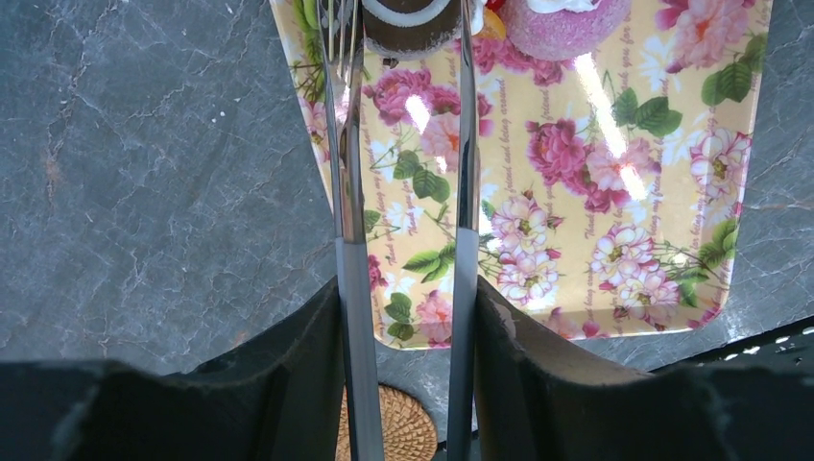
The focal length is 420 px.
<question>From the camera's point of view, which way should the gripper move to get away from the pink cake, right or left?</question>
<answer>left</answer>
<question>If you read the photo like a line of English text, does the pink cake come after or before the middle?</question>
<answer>after</answer>
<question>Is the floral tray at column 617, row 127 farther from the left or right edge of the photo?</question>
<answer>left</answer>
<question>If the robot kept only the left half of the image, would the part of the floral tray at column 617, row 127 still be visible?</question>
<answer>no</answer>
